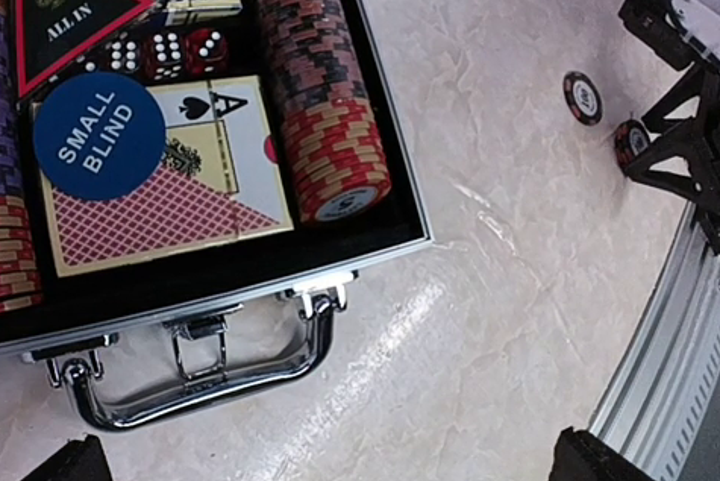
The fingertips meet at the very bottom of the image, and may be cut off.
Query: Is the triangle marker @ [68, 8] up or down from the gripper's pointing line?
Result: up
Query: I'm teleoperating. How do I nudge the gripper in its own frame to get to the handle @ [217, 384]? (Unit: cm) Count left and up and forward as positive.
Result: 4.2, -6.3, 8.6
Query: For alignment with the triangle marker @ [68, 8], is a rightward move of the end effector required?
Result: Nope
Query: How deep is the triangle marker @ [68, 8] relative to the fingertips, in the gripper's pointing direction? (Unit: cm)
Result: 12.4
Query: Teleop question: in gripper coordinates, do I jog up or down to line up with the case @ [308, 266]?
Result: down
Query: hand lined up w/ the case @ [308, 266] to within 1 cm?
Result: Nope
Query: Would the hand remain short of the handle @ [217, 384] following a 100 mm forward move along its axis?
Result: Nope
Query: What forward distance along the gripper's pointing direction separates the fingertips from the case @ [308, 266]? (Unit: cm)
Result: 10.8
